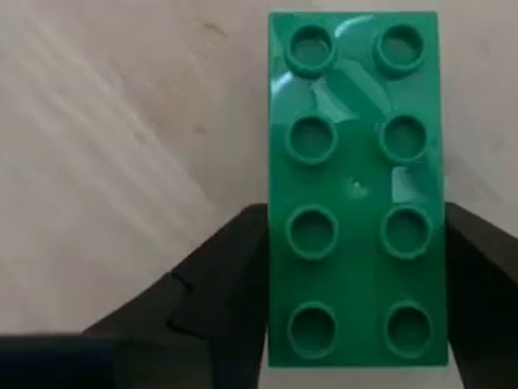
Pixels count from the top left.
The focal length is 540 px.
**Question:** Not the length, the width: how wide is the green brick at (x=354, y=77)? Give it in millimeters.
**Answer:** 30 mm.

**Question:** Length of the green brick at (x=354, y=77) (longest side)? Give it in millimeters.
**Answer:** 60 mm.

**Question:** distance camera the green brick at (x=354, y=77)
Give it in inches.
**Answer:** 3.7 in.

